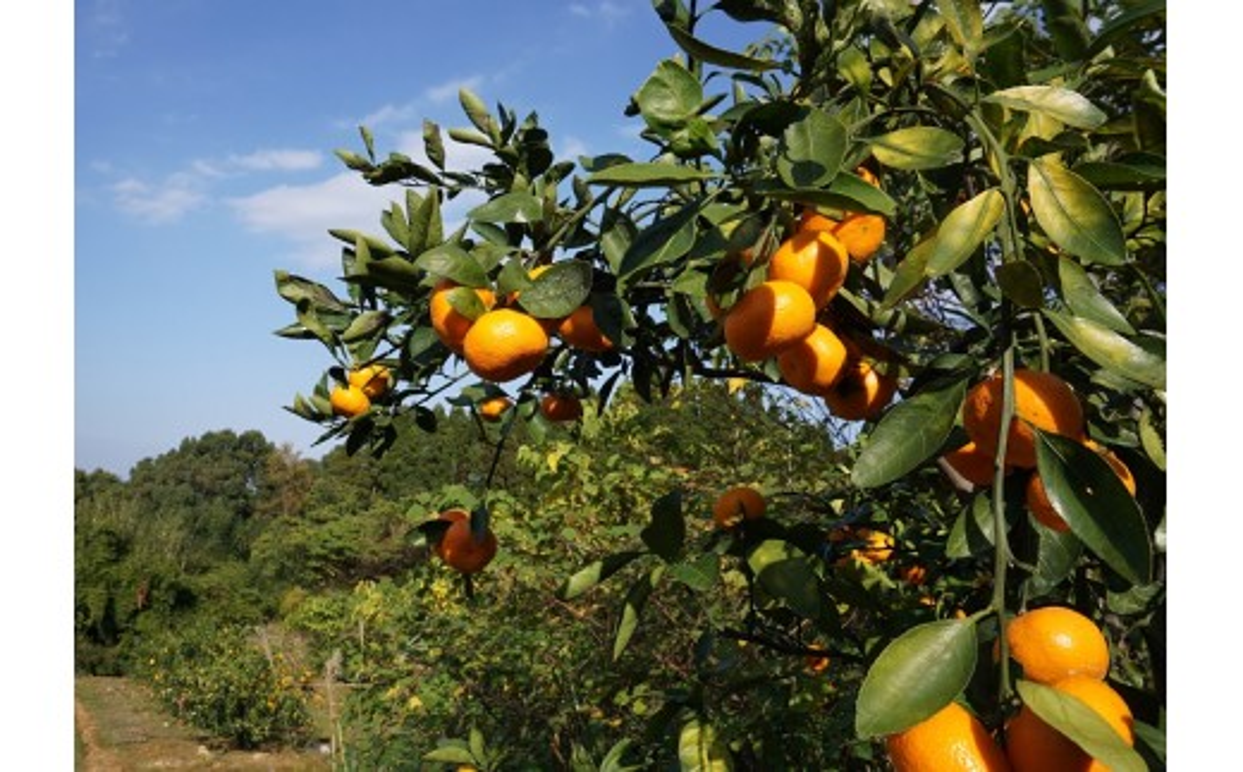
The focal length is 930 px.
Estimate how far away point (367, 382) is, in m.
1.109
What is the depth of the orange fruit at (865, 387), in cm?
81.4
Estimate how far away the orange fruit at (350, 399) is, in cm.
110.1
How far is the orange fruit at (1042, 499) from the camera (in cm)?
49.9
